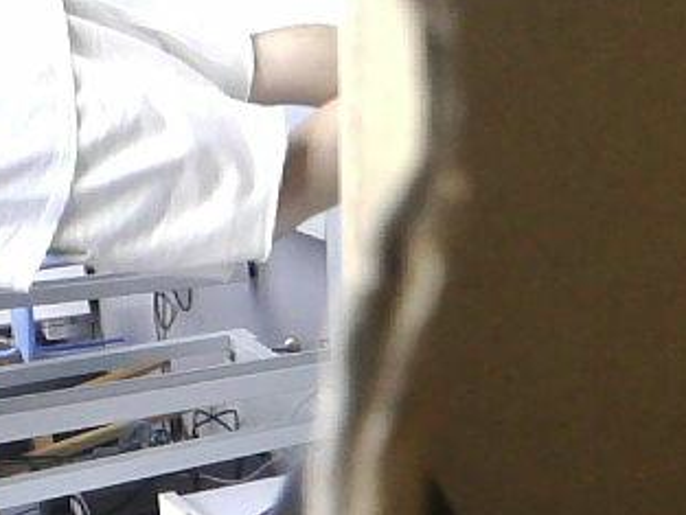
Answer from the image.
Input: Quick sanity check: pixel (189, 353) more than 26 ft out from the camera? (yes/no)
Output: No
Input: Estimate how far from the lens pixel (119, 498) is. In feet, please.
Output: 10.9 ft
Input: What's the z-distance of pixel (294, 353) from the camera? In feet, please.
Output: 10.5 ft
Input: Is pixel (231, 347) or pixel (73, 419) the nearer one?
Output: Pixel (73, 419)
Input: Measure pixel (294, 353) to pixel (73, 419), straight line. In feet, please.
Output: 2.2 ft
